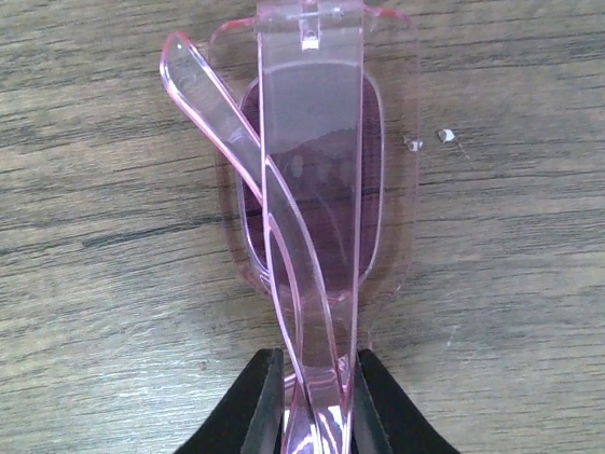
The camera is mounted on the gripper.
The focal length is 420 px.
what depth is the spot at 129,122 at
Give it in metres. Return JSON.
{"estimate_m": 0.097}
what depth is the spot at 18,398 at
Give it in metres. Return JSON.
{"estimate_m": 0.110}
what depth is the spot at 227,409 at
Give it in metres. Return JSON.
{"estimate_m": 0.067}
